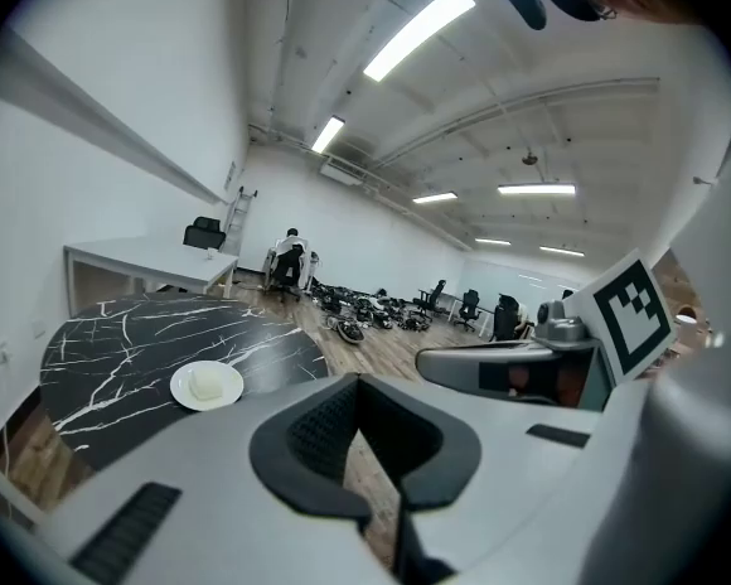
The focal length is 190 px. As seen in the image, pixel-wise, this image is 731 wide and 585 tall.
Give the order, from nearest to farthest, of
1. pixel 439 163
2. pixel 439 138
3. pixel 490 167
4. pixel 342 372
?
pixel 342 372
pixel 439 138
pixel 490 167
pixel 439 163

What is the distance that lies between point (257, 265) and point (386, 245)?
3378 mm

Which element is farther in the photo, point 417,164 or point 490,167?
point 417,164

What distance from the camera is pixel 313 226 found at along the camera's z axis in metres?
4.235

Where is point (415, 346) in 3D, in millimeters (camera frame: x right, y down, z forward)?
(773, 834, 2871)

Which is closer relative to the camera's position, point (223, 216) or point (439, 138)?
point (439, 138)

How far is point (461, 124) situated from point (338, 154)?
2.730m

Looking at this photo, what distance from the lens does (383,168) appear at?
410.2 cm

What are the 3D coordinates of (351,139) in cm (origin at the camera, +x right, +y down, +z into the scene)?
(-25.9, -302.6, 310.8)

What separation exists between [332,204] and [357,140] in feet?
5.276

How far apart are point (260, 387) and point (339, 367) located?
1465 mm

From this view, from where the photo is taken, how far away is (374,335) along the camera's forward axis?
9.208 ft

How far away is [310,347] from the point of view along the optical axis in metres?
0.628

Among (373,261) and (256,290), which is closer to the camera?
(256,290)

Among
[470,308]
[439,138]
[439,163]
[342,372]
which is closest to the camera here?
[342,372]

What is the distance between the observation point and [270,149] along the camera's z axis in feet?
10.844

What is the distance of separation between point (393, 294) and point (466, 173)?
3.732 m

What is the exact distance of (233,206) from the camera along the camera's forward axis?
3.279m

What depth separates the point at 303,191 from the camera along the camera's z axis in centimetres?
391.3

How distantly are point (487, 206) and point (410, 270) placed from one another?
290.3cm

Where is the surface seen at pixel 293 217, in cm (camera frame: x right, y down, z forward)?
(-165.1, -171.3, 397.8)

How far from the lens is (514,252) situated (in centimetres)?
524.5

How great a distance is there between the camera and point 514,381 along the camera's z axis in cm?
10.6
